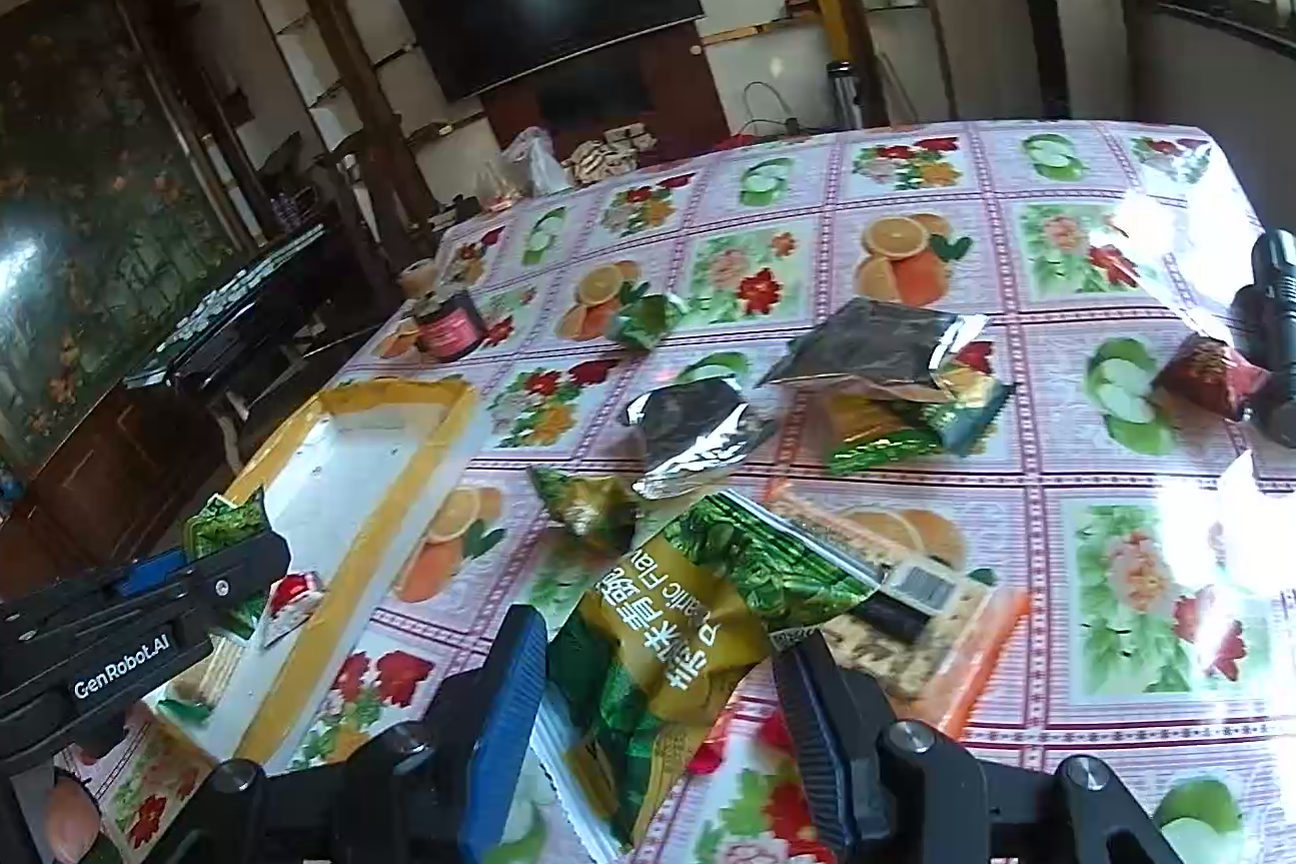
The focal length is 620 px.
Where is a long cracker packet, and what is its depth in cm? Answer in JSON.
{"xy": [657, 647], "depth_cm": 10.7}
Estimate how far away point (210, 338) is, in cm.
137.3
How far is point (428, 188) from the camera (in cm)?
274.4
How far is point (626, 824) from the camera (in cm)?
9.8
